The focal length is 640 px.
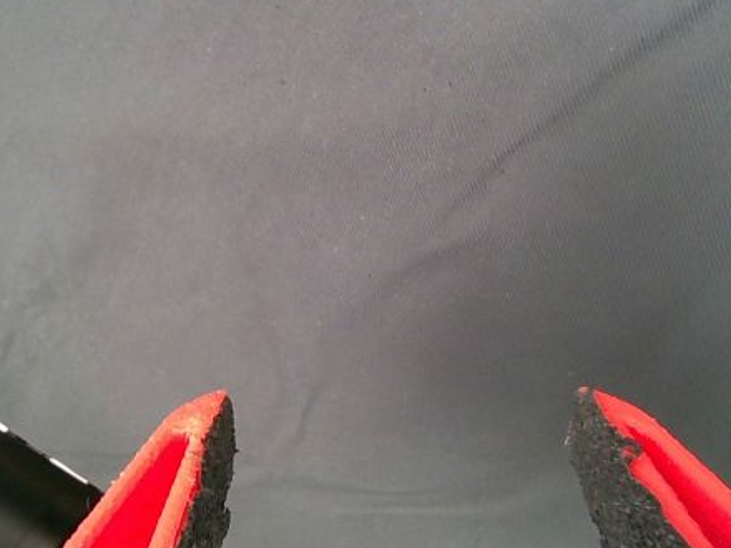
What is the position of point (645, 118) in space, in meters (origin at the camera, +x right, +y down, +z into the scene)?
(0.078, -0.043, 0.179)

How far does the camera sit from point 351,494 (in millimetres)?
247

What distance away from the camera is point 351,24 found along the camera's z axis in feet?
0.61

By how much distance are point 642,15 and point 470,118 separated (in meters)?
0.05

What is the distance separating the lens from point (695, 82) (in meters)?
0.17

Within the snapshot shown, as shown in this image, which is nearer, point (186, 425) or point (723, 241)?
point (186, 425)

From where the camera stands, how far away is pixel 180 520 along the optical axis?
6.9 cm

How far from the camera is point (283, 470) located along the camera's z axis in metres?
0.25

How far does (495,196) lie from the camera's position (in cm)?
19.5

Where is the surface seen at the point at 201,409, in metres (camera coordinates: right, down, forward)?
(-0.023, 0.019, 0.088)

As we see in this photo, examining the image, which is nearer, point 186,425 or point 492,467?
point 186,425

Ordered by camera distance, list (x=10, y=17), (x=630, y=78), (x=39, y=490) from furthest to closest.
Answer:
(x=39, y=490)
(x=10, y=17)
(x=630, y=78)

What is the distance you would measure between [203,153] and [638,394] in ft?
0.53

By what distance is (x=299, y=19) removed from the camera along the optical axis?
0.613 ft

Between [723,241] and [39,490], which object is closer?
[723,241]

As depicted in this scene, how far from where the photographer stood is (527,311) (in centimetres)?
20.6

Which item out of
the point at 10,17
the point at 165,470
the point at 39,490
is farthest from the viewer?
the point at 39,490

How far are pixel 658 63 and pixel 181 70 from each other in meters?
0.14

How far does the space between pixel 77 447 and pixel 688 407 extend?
0.23 m

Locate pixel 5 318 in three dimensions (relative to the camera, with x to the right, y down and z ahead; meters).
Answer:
(-0.143, 0.017, 0.249)

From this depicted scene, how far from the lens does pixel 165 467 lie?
0.08 meters

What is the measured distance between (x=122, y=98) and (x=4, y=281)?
0.09 meters
